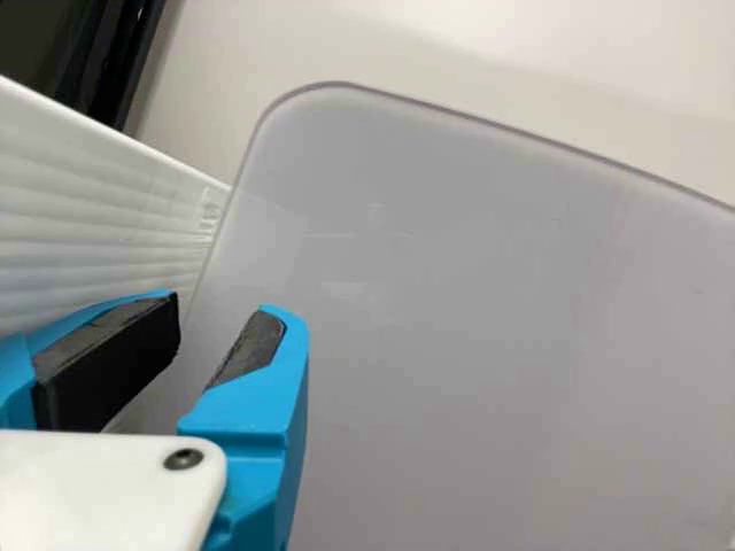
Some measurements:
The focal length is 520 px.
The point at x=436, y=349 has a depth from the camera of 25cm.
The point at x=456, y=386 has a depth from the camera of 25cm.
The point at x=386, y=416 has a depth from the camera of 25cm.
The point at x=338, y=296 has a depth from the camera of 25cm.
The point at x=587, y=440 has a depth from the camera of 24cm.
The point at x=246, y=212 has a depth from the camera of 25cm.
